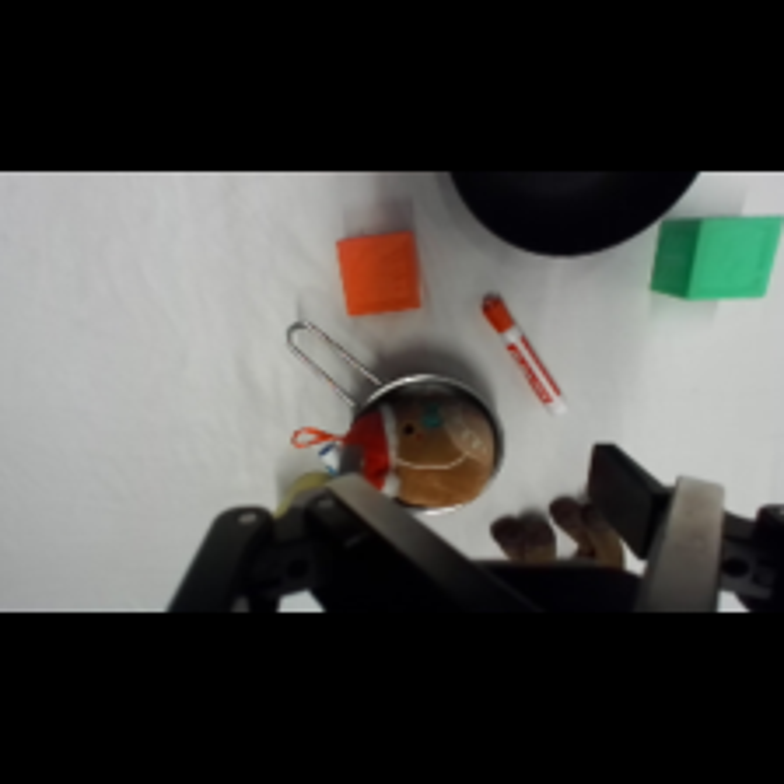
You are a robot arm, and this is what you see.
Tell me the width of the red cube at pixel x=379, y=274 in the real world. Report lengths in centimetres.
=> About 5.6 centimetres, judging by the image.
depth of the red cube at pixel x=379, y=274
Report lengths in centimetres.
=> It's roughly 30.9 centimetres from the lens.
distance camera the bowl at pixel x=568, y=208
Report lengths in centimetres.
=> Roughly 32.4 centimetres from the viewpoint.
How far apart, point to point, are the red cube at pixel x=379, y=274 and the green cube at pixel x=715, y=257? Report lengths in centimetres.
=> ~23.0 centimetres
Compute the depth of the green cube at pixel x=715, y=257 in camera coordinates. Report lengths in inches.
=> 11.3 inches.
